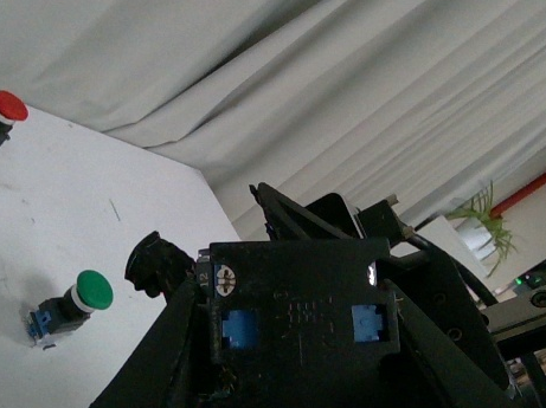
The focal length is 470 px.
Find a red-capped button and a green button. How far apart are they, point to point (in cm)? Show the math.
Red-capped button: pixel (8, 104), depth ≈ 47.4 cm
Green button: pixel (92, 287), depth ≈ 40.8 cm
Offset across the image ≈ 20.0 cm
Depth offset = 47.4 − 40.8 = 6.6 cm
Straight-line distance = √(offset across the image² + depth offset²) = √(20.0² + 6.6²) = 21.1 cm
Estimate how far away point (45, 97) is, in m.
0.643
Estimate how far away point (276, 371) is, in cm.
7.7
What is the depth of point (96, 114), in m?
0.721
